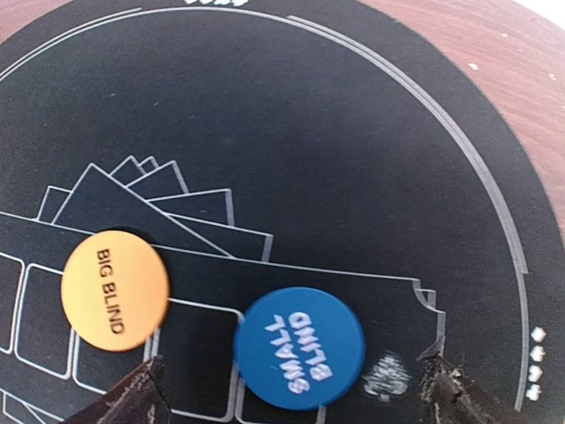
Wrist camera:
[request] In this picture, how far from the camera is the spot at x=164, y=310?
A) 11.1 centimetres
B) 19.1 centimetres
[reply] A
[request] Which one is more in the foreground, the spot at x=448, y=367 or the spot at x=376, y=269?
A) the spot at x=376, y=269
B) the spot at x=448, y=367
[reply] B
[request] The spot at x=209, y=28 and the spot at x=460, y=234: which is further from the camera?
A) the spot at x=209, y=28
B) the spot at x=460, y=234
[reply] A
